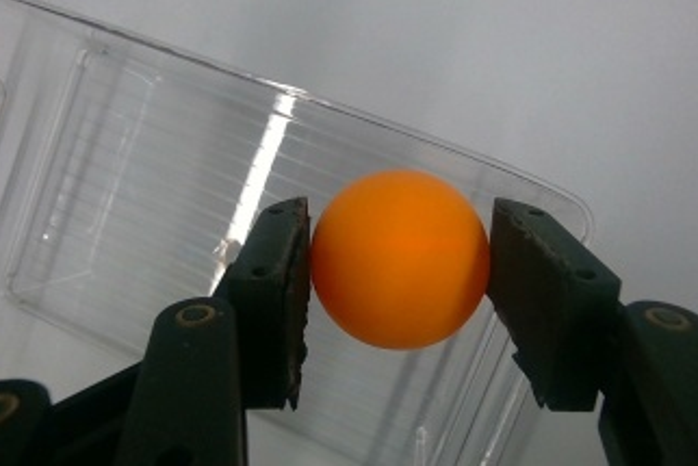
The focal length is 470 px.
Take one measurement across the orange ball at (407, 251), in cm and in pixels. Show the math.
Actual size ≈ 3.5 cm
Opposite edges: (407, 170), (407, 350)
Size in pixels = 350 - 170 = 180 px
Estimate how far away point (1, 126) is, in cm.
26.7
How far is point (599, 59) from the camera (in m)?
0.218
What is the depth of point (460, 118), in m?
0.228
